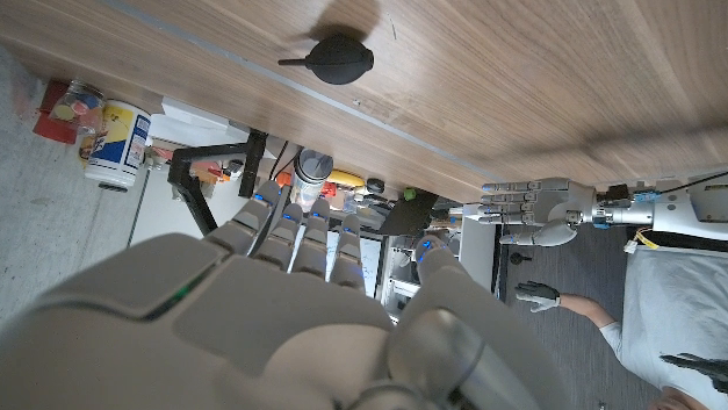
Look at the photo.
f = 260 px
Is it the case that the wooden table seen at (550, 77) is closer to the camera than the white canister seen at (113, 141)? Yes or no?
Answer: Yes.
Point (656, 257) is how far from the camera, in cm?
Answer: 114.7 centimetres or so.
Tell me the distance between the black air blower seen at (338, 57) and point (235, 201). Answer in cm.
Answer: Straight line: 214.2 centimetres.
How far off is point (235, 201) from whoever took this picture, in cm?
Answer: The camera is 216.8 centimetres from point (235, 201).
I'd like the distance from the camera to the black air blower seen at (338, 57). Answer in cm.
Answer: I'd estimate 31.6 centimetres.
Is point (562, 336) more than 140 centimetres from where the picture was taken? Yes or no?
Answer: Yes.
